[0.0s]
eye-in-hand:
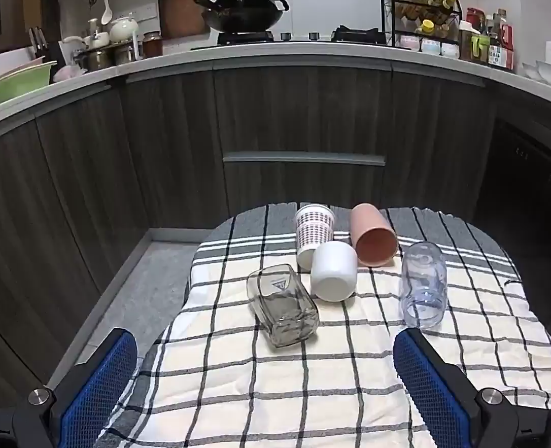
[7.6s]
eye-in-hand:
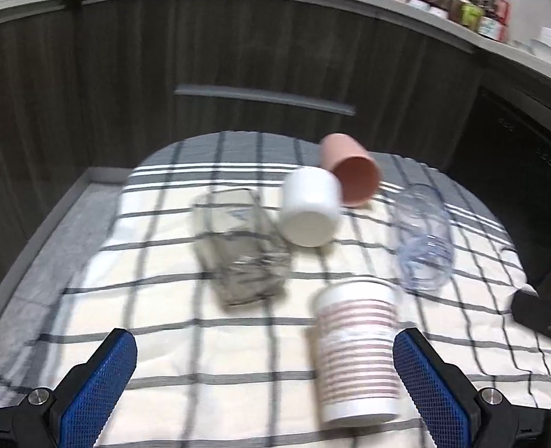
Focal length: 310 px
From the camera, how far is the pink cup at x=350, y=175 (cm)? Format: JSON {"answer_cm": 38.4}
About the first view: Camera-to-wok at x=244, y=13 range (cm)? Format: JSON {"answer_cm": 97.5}
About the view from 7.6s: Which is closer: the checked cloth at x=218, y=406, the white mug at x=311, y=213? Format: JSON {"answer": "checked cloth"}
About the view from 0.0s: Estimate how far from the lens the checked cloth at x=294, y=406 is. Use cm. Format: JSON {"answer_cm": 29.2}
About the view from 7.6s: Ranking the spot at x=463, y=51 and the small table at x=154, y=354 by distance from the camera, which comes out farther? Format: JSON {"answer": "spot at x=463, y=51"}
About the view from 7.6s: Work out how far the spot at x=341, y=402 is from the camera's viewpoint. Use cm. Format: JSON {"answer_cm": 16.5}
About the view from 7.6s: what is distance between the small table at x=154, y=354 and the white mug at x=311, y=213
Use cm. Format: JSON {"answer_cm": 18.9}
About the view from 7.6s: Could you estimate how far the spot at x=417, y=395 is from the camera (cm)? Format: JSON {"answer_cm": 8.3}
